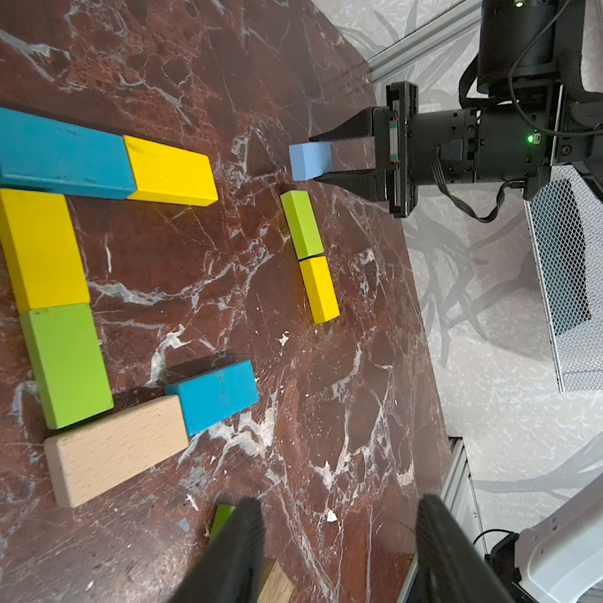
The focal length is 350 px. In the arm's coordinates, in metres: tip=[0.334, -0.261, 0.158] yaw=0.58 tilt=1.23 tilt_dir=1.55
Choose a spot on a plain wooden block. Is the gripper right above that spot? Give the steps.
Plain wooden block: pixel (113, 448)
Spot straight below the gripper: (94, 502)
Error right in the image: about 0.003 m
Error up in the image: about 0.022 m
Image right, in the arm's axes = (cos(yaw), sin(yaw)) = (cos(0.58), sin(0.58)) = (0.836, 0.548)
Image up, in the arm's axes = (-sin(yaw), cos(yaw)) = (-0.548, 0.836)
Move = error right * image right + error up * image up = 0.003 * (0.836, 0.548) + 0.022 * (-0.548, 0.836) = (-0.010, 0.020) m
Goal = tip + move = (0.334, -0.261) + (-0.010, 0.020) = (0.324, -0.241) m
Length of the move = sqrt((-0.010)^2 + 0.020^2) = 0.022 m
Lined up (within 0.02 m)? 0.022 >= 0.02, so no
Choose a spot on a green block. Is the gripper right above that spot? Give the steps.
Green block: pixel (60, 336)
Spot straight below the gripper: (94, 502)
Error right in the image: about -0.032 m
Error up in the image: about 0.065 m
Image right, in the arm's axes = (cos(yaw), sin(yaw)) = (cos(0.58), sin(0.58)) = (0.836, 0.548)
Image up, in the arm's axes = (-sin(yaw), cos(yaw)) = (-0.548, 0.836)
Move = error right * image right + error up * image up = -0.032 * (0.836, 0.548) + 0.065 * (-0.548, 0.836) = (-0.062, 0.037) m
Goal = tip + move = (0.334, -0.261) + (-0.062, 0.037) = (0.272, -0.224) m
Length of the move = sqrt((-0.062)^2 + 0.037^2) = 0.072 m
Lined up (within 0.02 m)? 0.072 >= 0.02, so no
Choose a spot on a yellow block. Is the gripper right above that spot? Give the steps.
Yellow block: pixel (172, 174)
Spot straight below the gripper: (94, 502)
Error right in the image: about -0.003 m
Error up in the image: about 0.174 m
Image right, in the arm's axes = (cos(yaw), sin(yaw)) = (cos(0.58), sin(0.58)) = (0.836, 0.548)
Image up, in the arm's axes = (-sin(yaw), cos(yaw)) = (-0.548, 0.836)
Move = error right * image right + error up * image up = -0.003 * (0.836, 0.548) + 0.174 * (-0.548, 0.836) = (-0.098, 0.144) m
Goal = tip + move = (0.334, -0.261) + (-0.098, 0.144) = (0.236, -0.117) m
Length of the move = sqrt((-0.098)^2 + 0.144^2) = 0.174 m
Lined up (within 0.02 m)? 0.174 >= 0.02, so no
